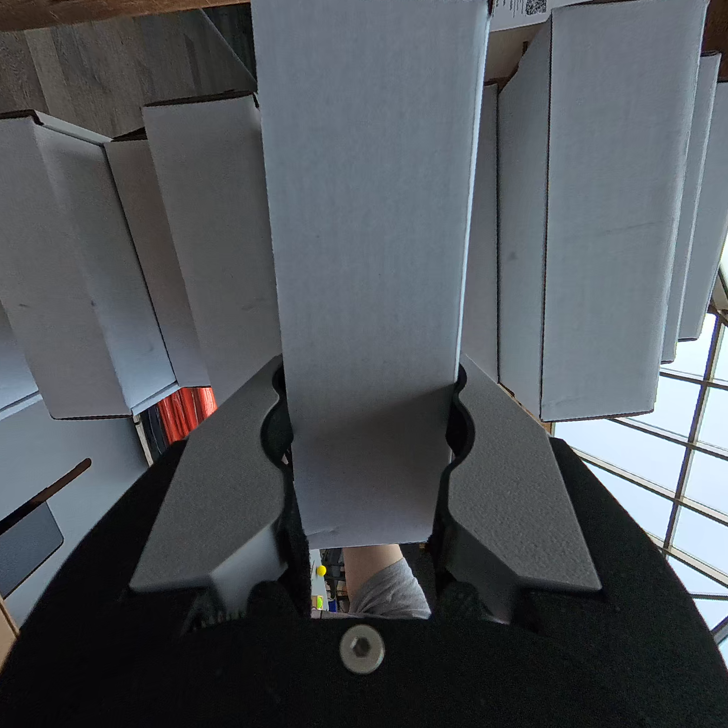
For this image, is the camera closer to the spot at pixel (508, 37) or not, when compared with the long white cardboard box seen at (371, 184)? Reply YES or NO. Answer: NO.
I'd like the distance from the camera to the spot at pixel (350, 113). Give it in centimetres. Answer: Approx. 8.9 cm.
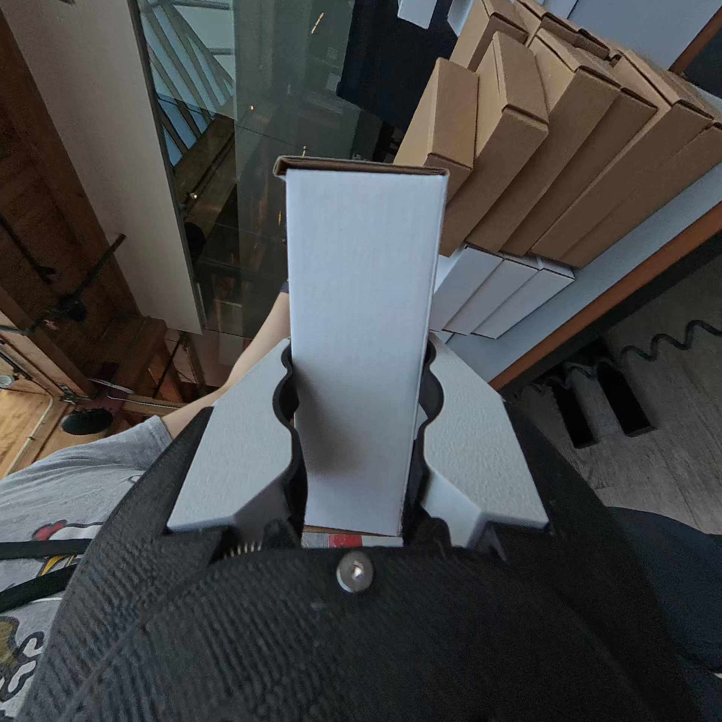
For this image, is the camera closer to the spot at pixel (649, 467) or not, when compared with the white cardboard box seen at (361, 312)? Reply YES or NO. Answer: NO.
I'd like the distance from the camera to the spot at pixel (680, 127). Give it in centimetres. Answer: Approx. 24.6 cm.
